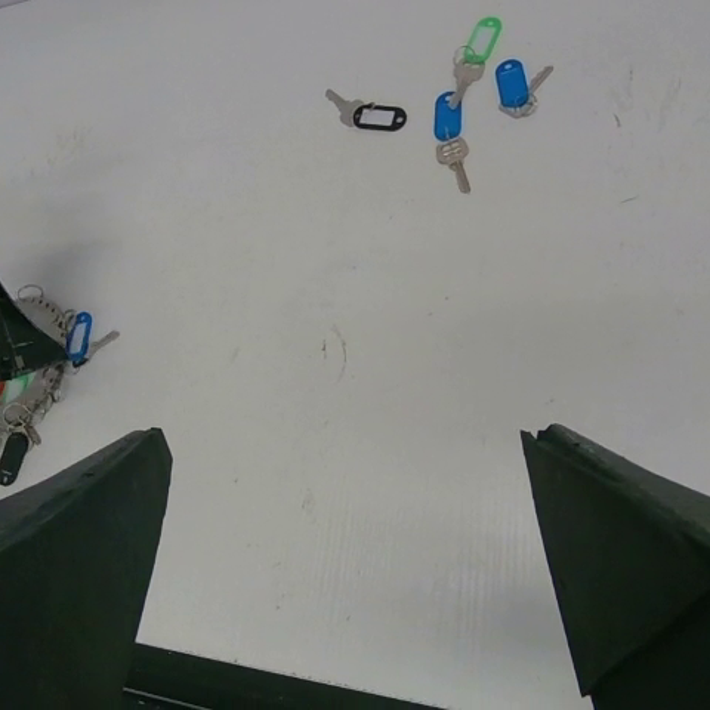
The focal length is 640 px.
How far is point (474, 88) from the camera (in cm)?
52.6
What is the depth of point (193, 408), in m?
0.523
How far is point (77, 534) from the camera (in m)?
0.100
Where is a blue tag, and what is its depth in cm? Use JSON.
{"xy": [447, 129], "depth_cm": 52.0}
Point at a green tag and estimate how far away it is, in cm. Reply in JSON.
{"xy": [481, 43], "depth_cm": 53.7}
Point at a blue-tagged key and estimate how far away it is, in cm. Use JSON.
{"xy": [80, 332], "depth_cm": 59.0}
